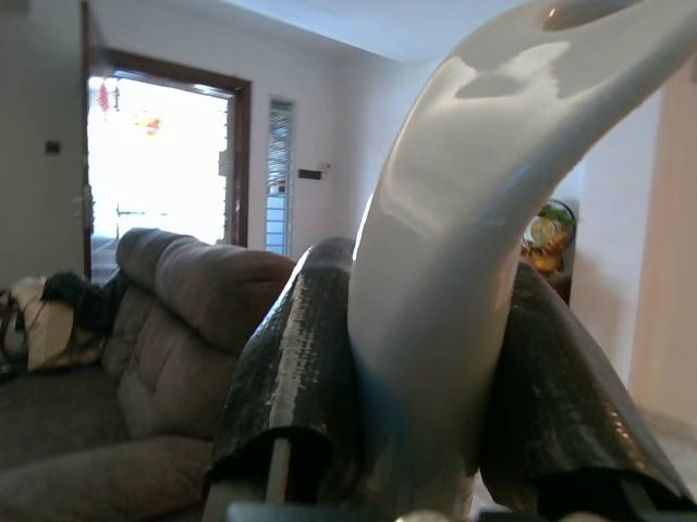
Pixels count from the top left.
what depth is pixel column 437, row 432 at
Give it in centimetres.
Pixel column 437, row 432 sits about 6.0cm away.
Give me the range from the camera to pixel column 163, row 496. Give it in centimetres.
Somewhere near 81.1cm.
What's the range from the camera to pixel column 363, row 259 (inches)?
2.4in, roughly.
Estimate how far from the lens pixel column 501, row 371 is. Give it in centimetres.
Pixel column 501, row 371 sits about 6.1cm away.
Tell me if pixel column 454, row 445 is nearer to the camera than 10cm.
yes
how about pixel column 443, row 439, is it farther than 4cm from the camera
yes
